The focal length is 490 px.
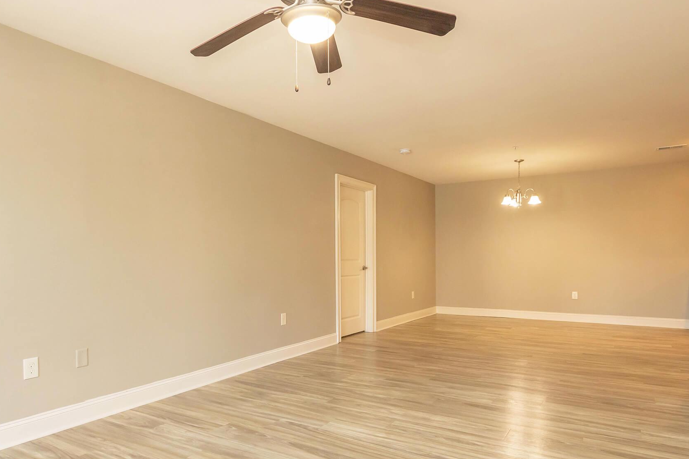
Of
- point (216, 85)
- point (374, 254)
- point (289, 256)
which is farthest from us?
point (374, 254)

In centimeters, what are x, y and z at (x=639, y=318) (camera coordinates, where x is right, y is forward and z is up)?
(435, 746, -133)

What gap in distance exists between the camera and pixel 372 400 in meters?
3.61

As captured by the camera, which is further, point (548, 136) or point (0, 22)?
point (548, 136)

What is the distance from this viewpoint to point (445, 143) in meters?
5.83

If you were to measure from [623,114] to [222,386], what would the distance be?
14.4 feet

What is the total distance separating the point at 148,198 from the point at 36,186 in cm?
82

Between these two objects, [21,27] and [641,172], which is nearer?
[21,27]

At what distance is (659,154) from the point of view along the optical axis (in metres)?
6.65

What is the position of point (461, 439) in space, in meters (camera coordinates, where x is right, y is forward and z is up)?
(0.68, 2.85, -1.23)

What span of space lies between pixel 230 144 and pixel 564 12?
2770 millimetres

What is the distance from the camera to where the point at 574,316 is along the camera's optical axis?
311 inches

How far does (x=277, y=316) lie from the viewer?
4.88m

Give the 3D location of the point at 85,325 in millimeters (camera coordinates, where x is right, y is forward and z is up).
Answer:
(-1717, 3111, -637)

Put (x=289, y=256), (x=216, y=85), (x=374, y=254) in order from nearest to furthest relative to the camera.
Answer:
(x=216, y=85), (x=289, y=256), (x=374, y=254)

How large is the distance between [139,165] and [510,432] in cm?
308

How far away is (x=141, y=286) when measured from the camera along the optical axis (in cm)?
350

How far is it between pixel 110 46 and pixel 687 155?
704 centimetres

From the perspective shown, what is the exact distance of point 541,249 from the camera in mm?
8229

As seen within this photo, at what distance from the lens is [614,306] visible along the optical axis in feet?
25.1

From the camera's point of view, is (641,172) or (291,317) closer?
(291,317)

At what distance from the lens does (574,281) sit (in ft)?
26.0

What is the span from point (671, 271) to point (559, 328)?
1793 mm
